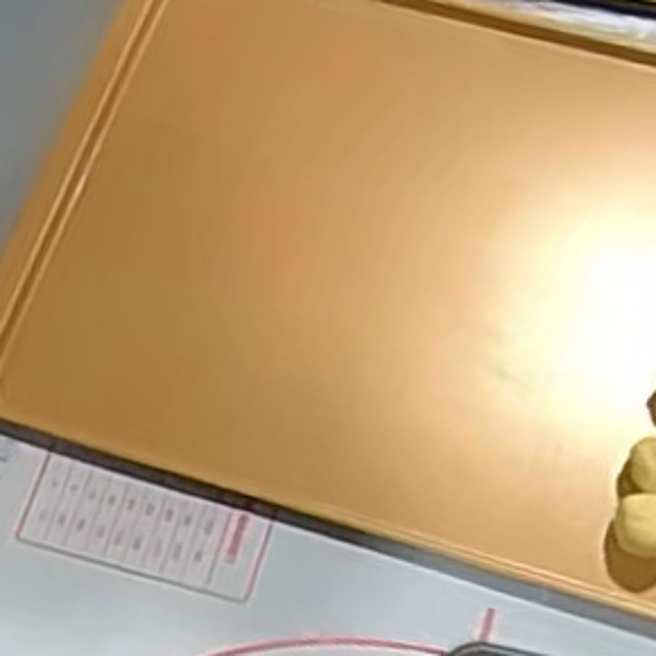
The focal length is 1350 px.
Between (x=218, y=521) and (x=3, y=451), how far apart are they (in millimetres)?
115

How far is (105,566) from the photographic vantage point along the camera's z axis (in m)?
0.645

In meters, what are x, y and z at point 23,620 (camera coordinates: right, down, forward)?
(-0.146, 0.140, 0.632)

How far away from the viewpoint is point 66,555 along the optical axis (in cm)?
64.5

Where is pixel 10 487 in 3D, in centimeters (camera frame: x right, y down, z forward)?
(-15.8, 7.9, 66.1)

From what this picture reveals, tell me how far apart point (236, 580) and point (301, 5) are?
347 mm

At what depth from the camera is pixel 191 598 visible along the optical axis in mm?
636

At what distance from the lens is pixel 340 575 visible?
0.637 meters

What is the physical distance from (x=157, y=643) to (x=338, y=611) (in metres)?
0.087

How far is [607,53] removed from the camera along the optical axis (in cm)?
78.5

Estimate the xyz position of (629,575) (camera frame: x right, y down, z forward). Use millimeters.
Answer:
(144, 118, 643)

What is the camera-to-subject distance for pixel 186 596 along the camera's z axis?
0.637 m

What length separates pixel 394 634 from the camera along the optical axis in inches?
24.59

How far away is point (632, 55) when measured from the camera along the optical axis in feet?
2.572

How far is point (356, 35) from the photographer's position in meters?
0.794

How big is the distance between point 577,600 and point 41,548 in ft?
0.848
